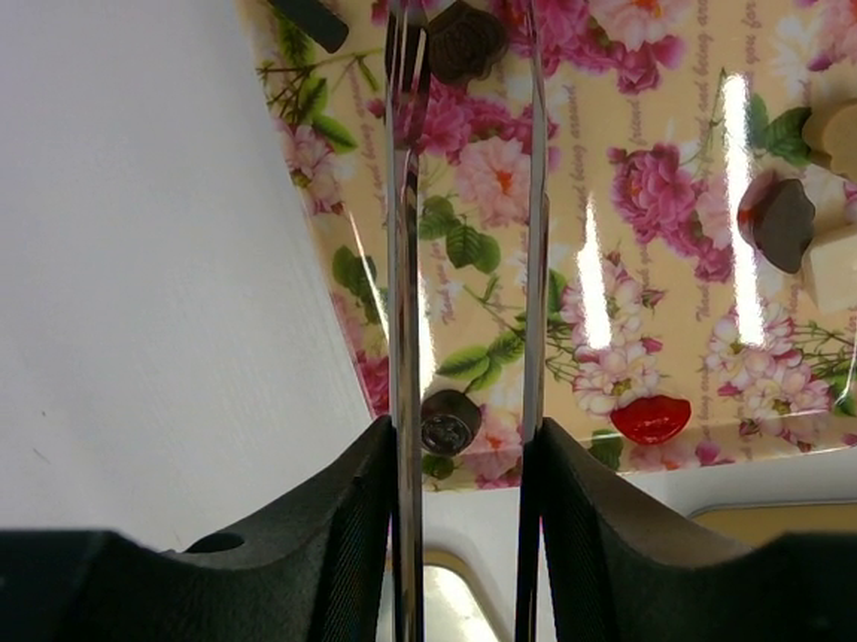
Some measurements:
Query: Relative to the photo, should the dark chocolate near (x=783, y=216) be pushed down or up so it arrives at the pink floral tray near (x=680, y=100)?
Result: Up.
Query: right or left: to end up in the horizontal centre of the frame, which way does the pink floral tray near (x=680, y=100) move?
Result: Left.
